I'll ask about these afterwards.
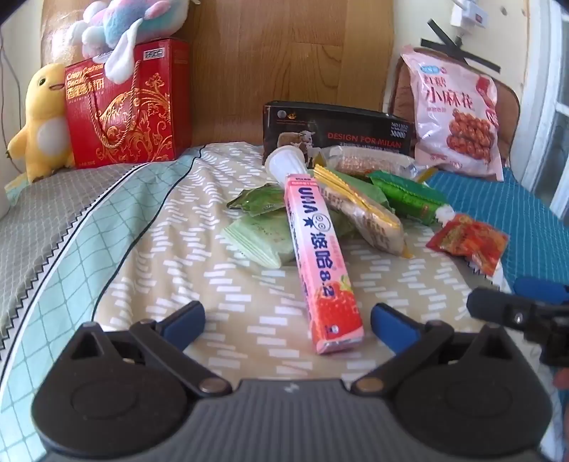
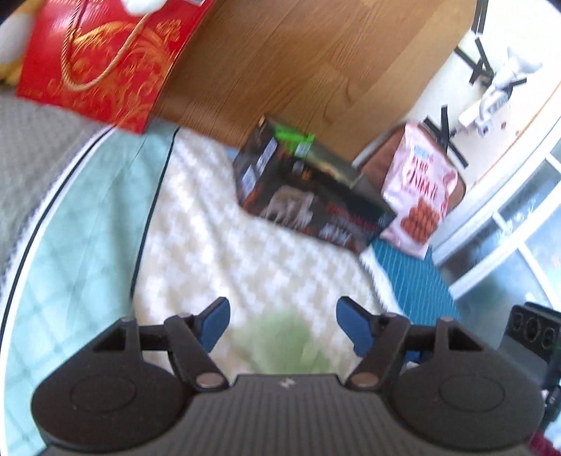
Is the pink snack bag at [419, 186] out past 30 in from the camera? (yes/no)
no
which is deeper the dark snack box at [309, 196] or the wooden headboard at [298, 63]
the wooden headboard
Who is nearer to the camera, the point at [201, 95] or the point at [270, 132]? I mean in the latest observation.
the point at [270, 132]
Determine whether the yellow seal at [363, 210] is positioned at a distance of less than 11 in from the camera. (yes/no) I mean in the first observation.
yes
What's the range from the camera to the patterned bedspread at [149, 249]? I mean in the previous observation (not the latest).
roughly 7.4 in
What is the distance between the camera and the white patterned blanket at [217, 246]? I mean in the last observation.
roughly 8.3 in
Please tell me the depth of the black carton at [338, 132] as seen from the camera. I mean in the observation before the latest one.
roughly 12.2 in
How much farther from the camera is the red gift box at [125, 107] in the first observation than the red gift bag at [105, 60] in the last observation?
5.1 in
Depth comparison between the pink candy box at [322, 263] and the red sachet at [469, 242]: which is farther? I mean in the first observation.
the red sachet
